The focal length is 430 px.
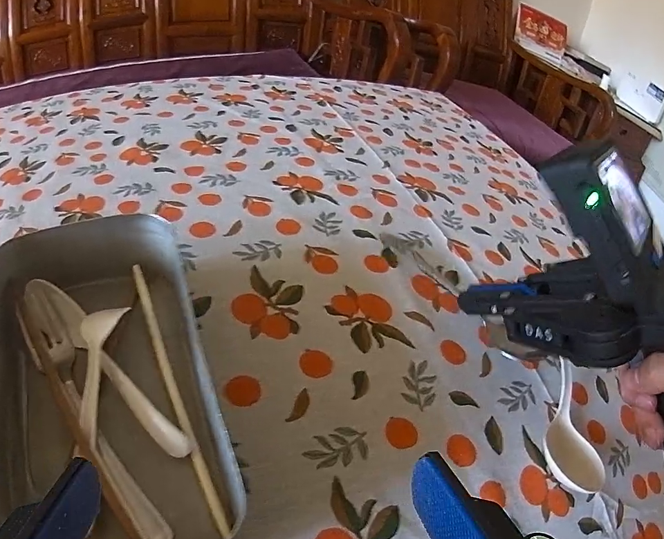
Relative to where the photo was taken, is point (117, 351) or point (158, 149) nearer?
point (117, 351)

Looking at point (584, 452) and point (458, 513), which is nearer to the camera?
point (458, 513)

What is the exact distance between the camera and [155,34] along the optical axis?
1045 millimetres

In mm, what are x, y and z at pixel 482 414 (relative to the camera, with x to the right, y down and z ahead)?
(101, 90, 255)

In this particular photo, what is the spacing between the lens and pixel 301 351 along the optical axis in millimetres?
262

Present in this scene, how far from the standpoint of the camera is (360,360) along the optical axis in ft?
0.876

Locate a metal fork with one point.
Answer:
[54,338]

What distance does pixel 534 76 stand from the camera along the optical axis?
135.5 cm

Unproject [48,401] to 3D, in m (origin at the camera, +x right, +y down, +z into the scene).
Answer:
(-0.160, 0.071, 0.194)

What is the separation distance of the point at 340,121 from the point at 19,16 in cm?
108.6

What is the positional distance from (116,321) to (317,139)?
0.354m

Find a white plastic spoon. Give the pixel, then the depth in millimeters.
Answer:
(573, 455), 231 millimeters

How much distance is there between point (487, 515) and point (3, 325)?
26.5 centimetres

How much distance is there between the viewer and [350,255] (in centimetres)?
34.2

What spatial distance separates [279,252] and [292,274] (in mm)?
26

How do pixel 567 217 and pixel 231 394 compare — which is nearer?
pixel 567 217

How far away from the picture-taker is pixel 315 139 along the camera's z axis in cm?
49.7

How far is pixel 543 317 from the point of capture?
21.8 centimetres

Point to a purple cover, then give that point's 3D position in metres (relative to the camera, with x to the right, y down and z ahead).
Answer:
[189,65], at (-0.353, -0.570, 1.017)

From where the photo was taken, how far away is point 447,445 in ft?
0.764
